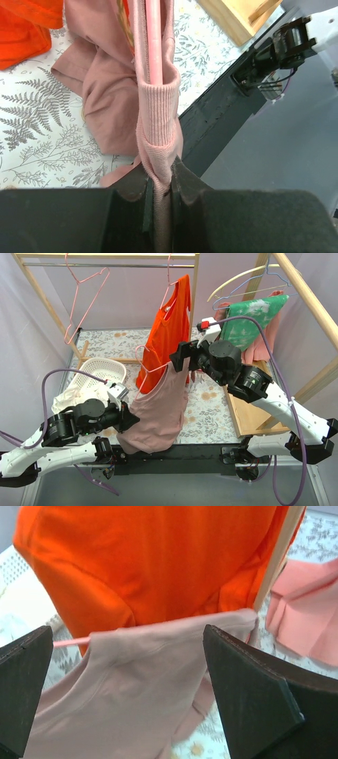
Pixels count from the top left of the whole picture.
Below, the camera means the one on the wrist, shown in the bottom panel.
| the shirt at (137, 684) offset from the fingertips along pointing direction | 20 mm |
